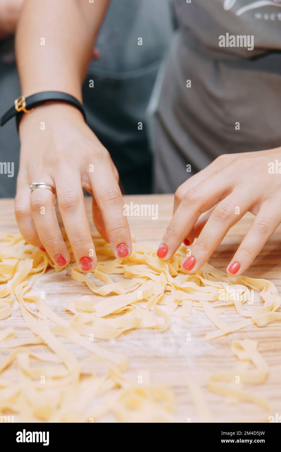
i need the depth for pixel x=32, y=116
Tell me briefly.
Seen from the camera, pixel x=32, y=116 lies at a depth of 18.8 in.
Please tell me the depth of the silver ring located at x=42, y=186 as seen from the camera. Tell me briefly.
The depth of the silver ring located at x=42, y=186 is 16.6 in.
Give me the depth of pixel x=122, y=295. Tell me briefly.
The z-distance from the camera to pixel x=122, y=295 is 15.8 in.
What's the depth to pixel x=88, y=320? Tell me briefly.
Measured from the camera, pixel x=88, y=320 is 15.0 in away.
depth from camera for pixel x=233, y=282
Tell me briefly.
The distance from the camera to pixel x=233, y=282 is 16.7 in.
